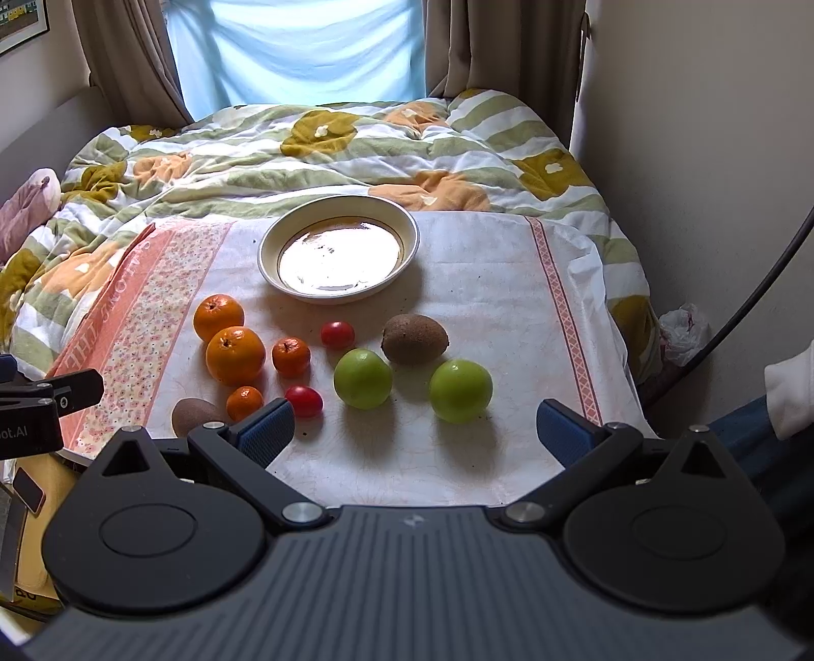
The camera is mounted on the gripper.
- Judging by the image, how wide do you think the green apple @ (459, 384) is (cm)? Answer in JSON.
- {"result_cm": 5.3}
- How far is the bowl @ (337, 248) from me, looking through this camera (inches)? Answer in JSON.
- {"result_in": 18.8}
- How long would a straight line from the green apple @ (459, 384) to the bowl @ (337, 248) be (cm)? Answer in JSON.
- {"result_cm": 26.1}
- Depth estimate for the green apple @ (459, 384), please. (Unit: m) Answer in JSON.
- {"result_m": 0.305}
